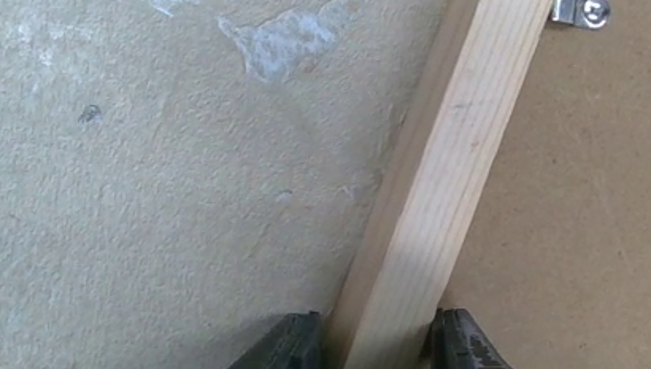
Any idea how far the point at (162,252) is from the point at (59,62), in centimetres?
4.2 centimetres

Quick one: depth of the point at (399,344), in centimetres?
14.9 centimetres

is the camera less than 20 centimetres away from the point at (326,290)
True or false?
true

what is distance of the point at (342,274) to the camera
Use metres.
0.152 metres

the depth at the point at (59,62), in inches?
5.4 inches

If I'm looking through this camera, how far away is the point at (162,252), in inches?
5.8 inches

